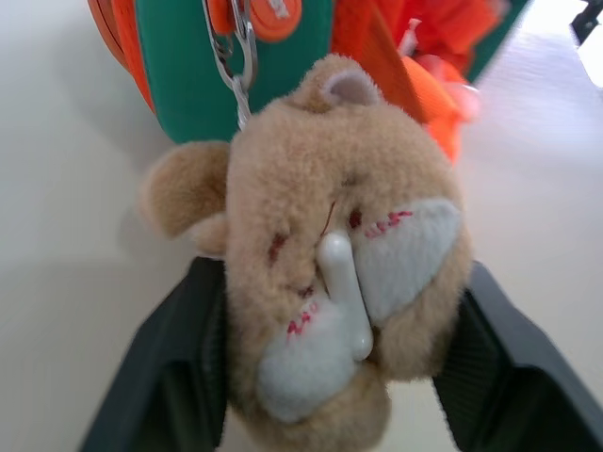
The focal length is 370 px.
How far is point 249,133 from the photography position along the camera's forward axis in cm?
7.7

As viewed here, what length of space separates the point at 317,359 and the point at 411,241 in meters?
0.027

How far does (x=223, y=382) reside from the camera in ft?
0.218

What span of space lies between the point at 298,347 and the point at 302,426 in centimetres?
1.4

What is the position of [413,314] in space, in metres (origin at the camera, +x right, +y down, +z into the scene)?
(0.021, 0.016, 0.069)

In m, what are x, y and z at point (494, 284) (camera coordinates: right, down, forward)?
(0.037, 0.011, 0.071)

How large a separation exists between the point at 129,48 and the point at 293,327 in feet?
0.373

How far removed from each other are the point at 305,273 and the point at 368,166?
0.024 meters

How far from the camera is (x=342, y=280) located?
0.231 ft

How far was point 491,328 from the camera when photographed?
6.1 cm

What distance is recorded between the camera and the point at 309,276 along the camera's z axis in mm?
70

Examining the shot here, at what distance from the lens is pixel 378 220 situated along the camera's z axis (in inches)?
2.70

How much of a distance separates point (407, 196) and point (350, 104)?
25 millimetres

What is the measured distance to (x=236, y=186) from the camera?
0.236 ft

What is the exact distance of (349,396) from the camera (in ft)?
0.220

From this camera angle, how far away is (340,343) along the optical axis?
6.8cm

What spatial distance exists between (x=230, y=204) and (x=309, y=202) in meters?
0.016

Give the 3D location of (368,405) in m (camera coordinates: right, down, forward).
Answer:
(0.012, 0.033, 0.068)
